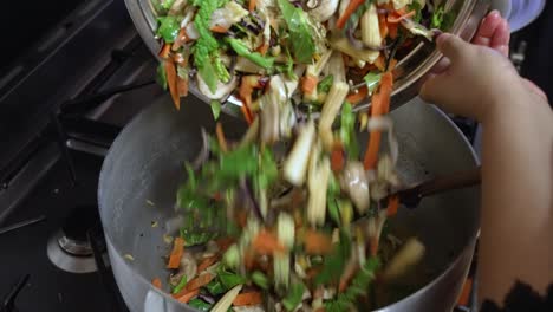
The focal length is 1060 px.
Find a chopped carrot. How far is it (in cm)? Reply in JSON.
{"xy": [375, 112], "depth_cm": 101.1}
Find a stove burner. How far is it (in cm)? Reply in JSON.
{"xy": [70, 254], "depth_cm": 108.9}
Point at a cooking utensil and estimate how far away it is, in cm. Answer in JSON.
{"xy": [438, 186], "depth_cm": 96.5}
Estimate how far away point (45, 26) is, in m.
1.215
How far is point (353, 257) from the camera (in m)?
0.985
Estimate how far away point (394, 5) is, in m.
1.009
